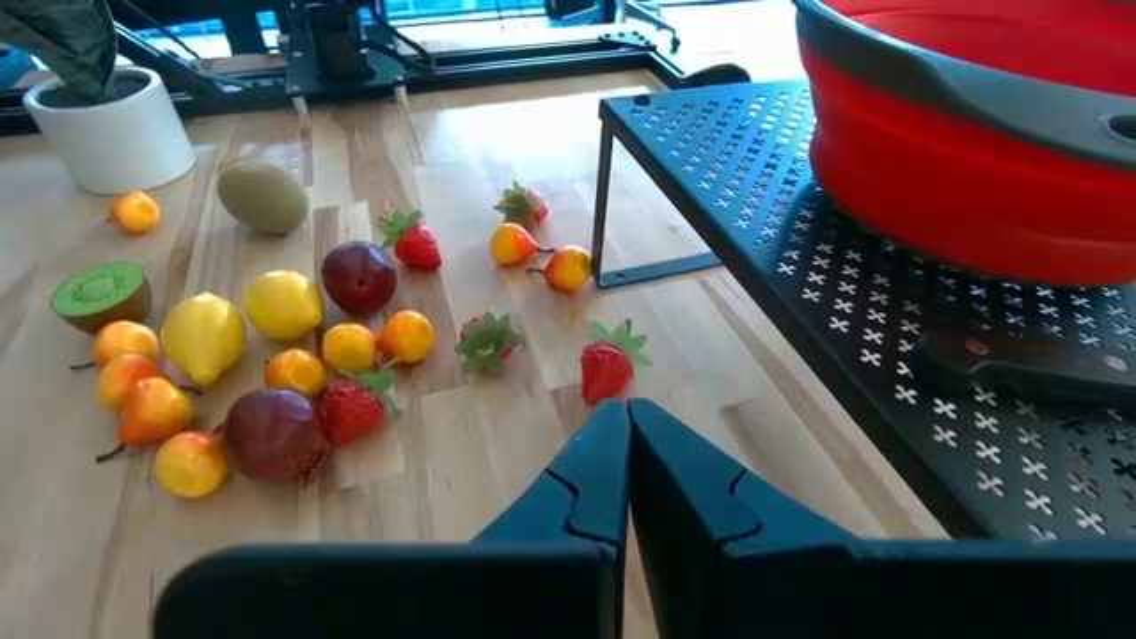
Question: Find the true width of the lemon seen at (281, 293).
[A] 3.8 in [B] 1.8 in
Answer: B

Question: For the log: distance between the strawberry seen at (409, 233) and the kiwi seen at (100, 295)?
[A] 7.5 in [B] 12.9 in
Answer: A

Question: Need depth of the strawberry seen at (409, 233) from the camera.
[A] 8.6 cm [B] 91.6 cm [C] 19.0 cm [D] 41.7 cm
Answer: D

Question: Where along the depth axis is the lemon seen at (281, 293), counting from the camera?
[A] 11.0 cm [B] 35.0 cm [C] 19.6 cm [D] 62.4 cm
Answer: B

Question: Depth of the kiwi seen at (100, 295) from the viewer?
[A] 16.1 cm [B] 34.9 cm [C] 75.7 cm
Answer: B

